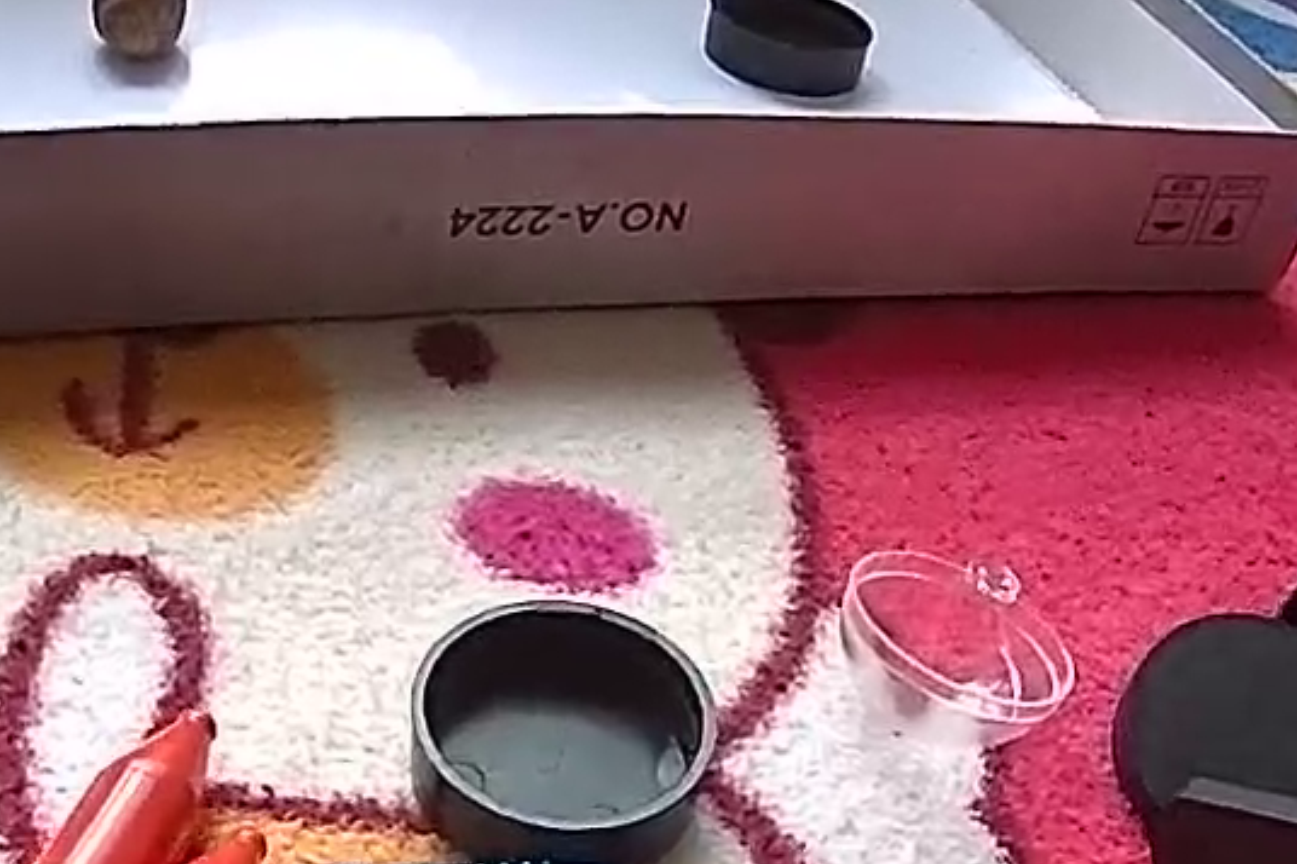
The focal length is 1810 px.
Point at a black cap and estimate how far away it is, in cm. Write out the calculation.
Position in the image: (785, 39)
Edges: (708, 23), (867, 55)
Apparent size = sqrt((867 - 708)^2 + (55 - 23)^2) = 162 px
Actual size ≈ 3.2 cm
Distance from the camera = focal length * actual size / apparent size = 1810 * 3.2 / 162 = 35.8 cm
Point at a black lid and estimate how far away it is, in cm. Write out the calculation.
Position in the image: (565, 729)
Edges: (409, 713), (713, 754)
Apparent size = sqrt((713 - 409)^2 + (754 - 713)^2) = 307 px
Actual size ≈ 3.4 cm
Distance from the camera = focal length * actual size / apparent size = 1810 * 3.4 / 307 = 20.0 cm
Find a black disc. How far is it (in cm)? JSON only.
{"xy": [1235, 710], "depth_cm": 21.2}
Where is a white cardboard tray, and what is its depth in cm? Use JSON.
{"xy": [412, 240], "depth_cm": 25.8}
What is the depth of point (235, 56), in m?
0.325
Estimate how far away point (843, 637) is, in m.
0.230
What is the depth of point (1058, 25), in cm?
37.4
